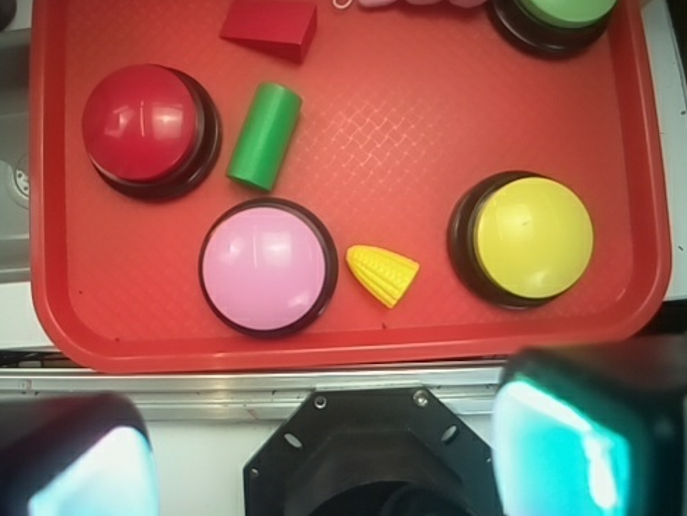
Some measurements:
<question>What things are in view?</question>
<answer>Tray, four dome buttons, green cylinder, red block, toy corn, partly visible pink item</answer>
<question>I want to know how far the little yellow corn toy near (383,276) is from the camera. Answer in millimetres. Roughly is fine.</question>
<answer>296 millimetres</answer>
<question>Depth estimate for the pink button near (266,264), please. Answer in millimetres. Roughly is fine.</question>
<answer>271 millimetres</answer>
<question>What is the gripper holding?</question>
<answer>Nothing</answer>
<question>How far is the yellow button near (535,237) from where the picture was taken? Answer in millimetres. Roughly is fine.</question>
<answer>282 millimetres</answer>
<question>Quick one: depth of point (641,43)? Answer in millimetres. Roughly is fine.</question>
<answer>318 millimetres</answer>
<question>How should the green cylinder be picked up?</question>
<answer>Grip it across its curved sides, near the middle, so it doesn't roll away.</answer>
